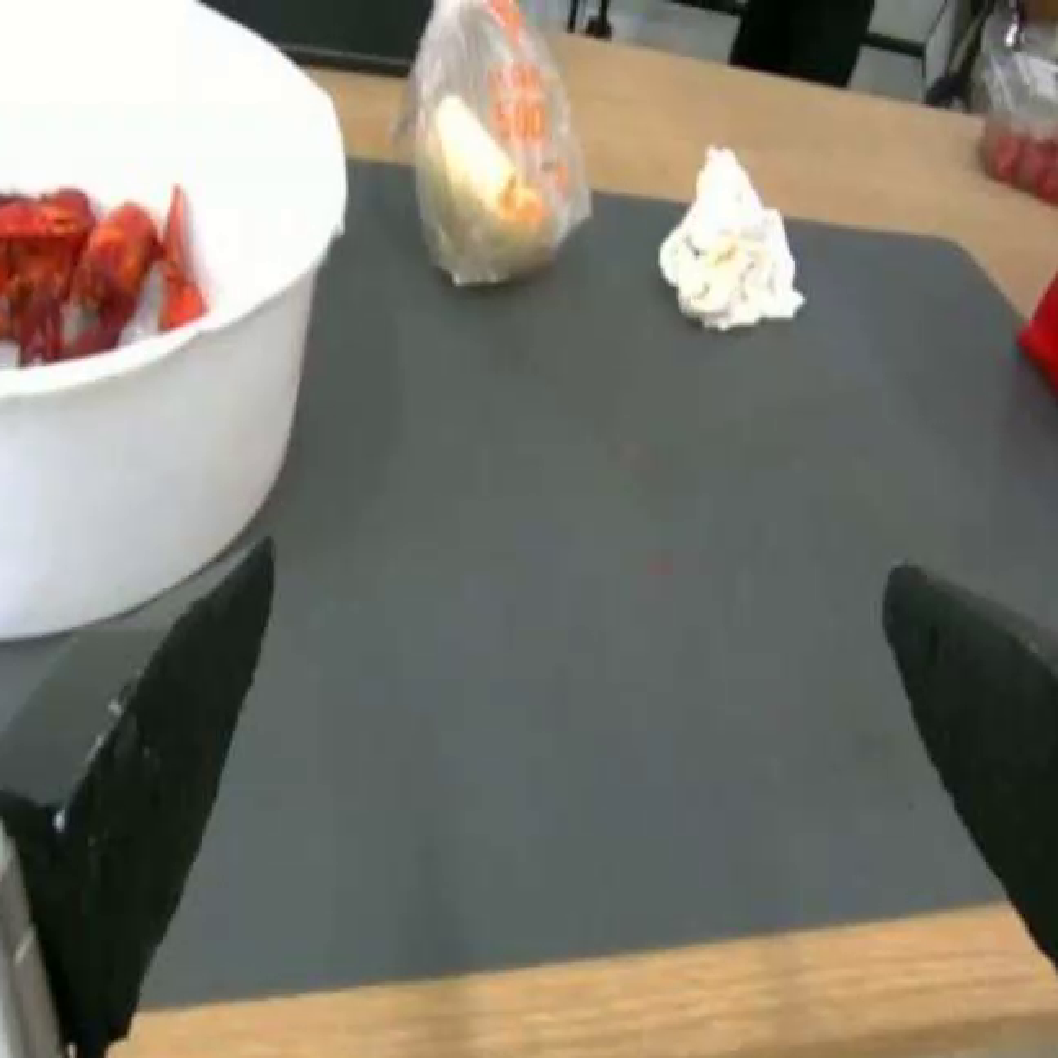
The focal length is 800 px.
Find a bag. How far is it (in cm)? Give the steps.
Pixel: (497, 152)
Opposite edges: (413, 153), (570, 118)
Size in pixels = √((570 - 413)² + (153 - 118)²) = 161 px
Actual size ≈ 8.6 cm
Distance = focal length · actual size / size in pixels = 800 · 8.6 / 161 = 42.7 cm
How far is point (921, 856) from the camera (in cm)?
27.9
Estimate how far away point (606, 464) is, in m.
0.373
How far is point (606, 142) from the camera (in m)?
0.594
